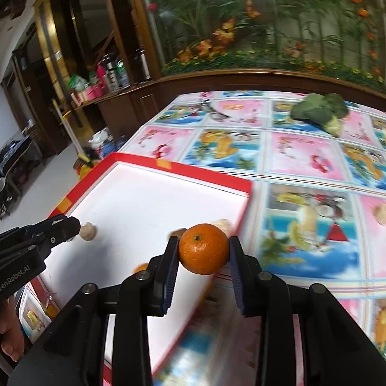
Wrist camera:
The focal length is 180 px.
depth of the orange located at (204, 249)
[A] 9.6 cm
[B] 5.2 cm
Answer: [A]
Between the orange located at (204, 249) and the point at (84, 332), what's the distance?
[A] 34.8 cm
[B] 15.9 cm
[C] 7.3 cm
[D] 76.2 cm
Answer: [C]
What's the camera depth reading for the point at (84, 332)?
[A] 2.5 cm
[B] 4.0 cm
[C] 1.5 cm
Answer: [B]
I need to know: is the point at (142, 284) over 11 cm from the camera?
[A] No
[B] Yes
Answer: [A]
I'm trying to figure out how much farther back the point at (180, 223) is than the point at (234, 232). Any idea?
[A] 3.5 cm
[B] 1.7 cm
[C] 7.1 cm
[D] 14.3 cm
Answer: [A]
Estimate the real-world distance between the point at (193, 215) and the point at (333, 241).
[A] 26.3 cm
[B] 16.5 cm
Answer: [B]
For this image, determine the depth of the point at (193, 215).
[A] 10.1 cm
[B] 20.9 cm
Answer: [B]
